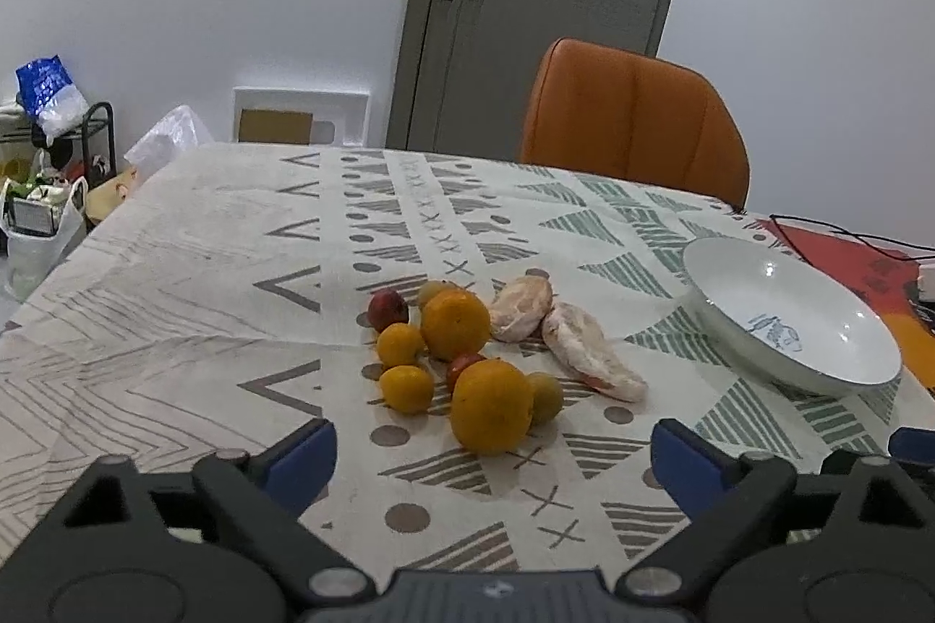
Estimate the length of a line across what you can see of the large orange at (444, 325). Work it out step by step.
Actual size ≈ 3.8 cm
Edges: (421, 333), (488, 313)
Apparent size = sqrt((488 - 421)^2 + (333 - 313)^2) = 70 px
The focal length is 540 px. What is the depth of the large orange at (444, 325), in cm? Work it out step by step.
Depth = focal length * actual size / apparent size = 540 * 3.8 / 70 = 29.3 cm
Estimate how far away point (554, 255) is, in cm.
42.2
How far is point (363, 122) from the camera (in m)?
1.663
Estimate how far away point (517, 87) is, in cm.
173.2
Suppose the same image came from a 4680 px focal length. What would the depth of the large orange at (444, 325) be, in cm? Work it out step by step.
Depth = focal length * actual size / apparent size = 4680 * 3.8 / 70 = 254.1 cm
